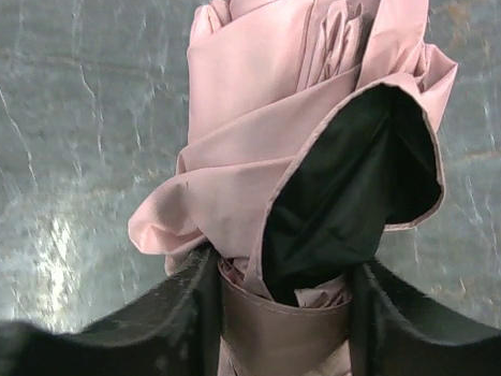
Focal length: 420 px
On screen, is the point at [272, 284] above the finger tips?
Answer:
no
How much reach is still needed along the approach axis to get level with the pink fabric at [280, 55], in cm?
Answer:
2.1 centimeters
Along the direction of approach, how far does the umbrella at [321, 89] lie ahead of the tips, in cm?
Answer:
1.0 centimeters
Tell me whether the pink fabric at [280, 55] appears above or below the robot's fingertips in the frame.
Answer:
above
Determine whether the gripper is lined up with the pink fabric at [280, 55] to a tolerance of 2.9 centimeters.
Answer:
no
